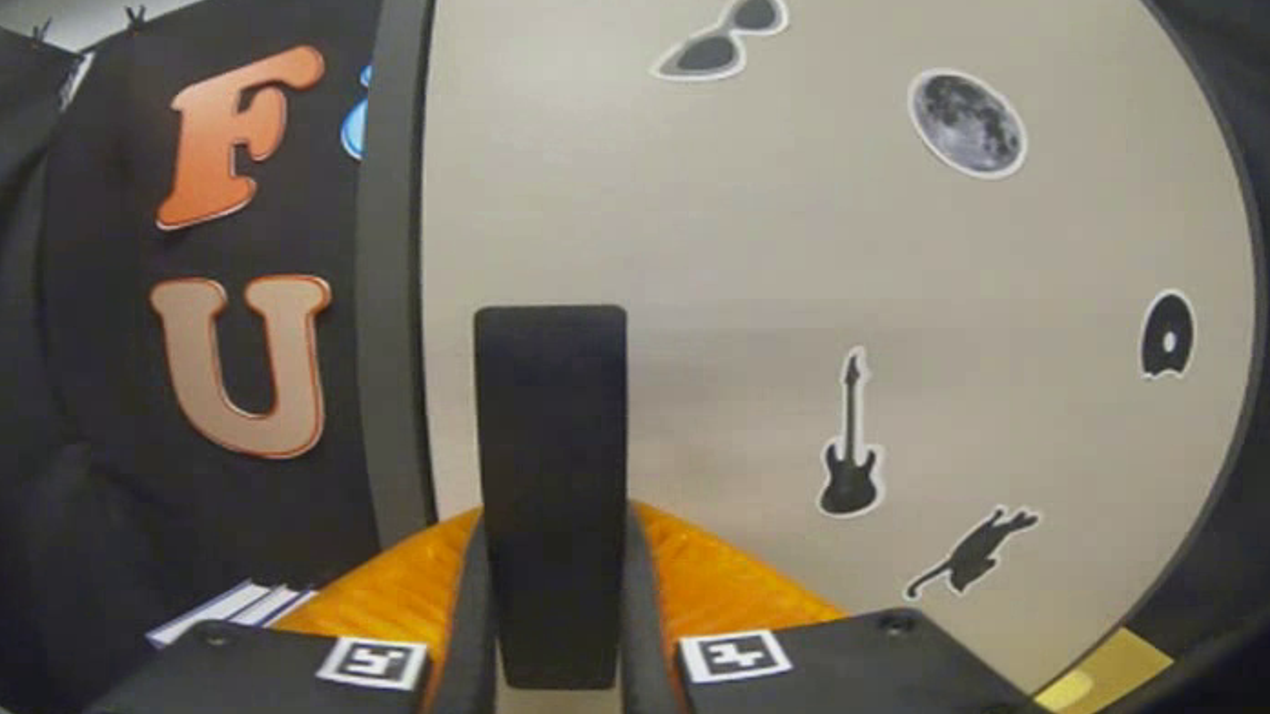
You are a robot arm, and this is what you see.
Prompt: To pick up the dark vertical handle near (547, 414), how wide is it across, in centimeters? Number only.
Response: 3

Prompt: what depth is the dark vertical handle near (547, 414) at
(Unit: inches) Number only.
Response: 5

